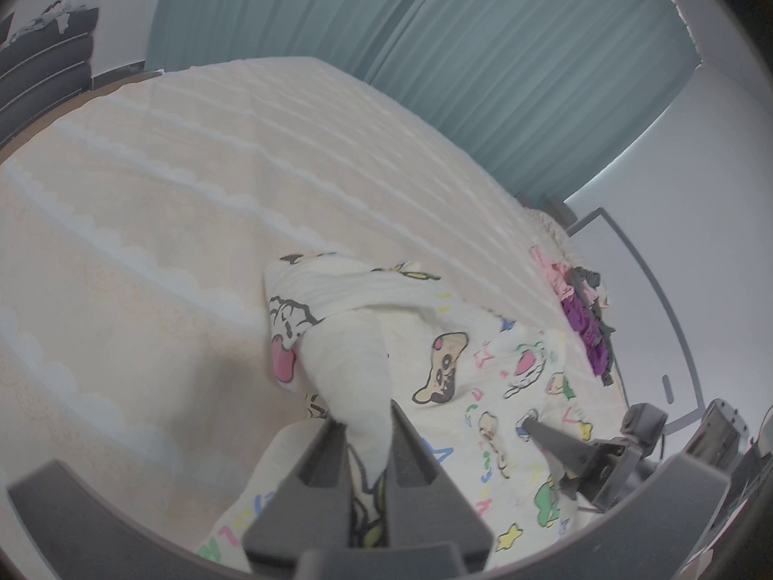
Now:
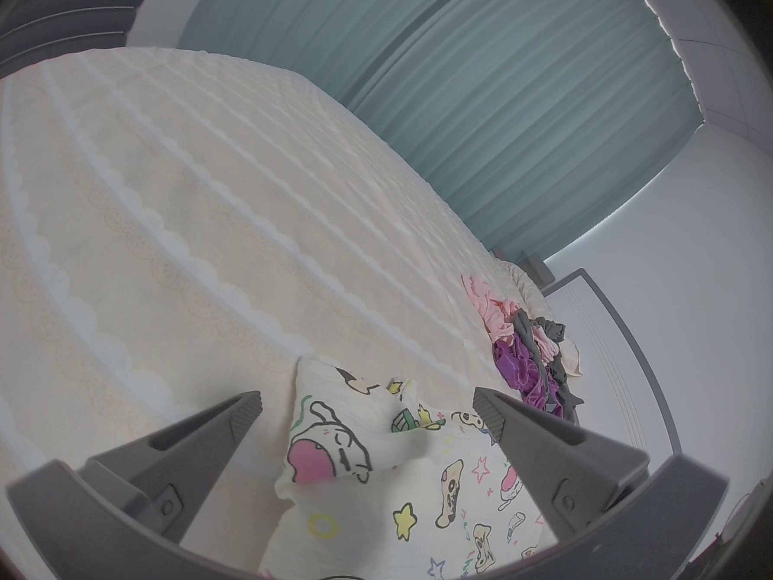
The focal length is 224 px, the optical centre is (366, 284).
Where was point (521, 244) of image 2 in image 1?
[541, 187]
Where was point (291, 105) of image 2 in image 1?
[369, 116]
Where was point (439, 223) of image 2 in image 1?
[496, 200]
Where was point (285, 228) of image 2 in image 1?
[489, 278]
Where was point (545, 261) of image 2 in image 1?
[565, 201]
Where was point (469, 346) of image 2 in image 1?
[555, 311]
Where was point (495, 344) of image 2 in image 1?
[562, 303]
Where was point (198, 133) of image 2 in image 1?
[402, 207]
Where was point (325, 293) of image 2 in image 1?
[519, 313]
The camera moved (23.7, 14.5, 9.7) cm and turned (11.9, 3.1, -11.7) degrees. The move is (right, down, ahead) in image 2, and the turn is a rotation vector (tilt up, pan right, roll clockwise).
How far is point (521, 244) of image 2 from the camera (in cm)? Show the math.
In image 1: (541, 187)
Lens distortion: too large to triangulate
Depth: about 152.9 cm
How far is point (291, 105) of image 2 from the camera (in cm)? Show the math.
In image 1: (369, 116)
Lens distortion: too large to triangulate
Depth: about 44.3 cm
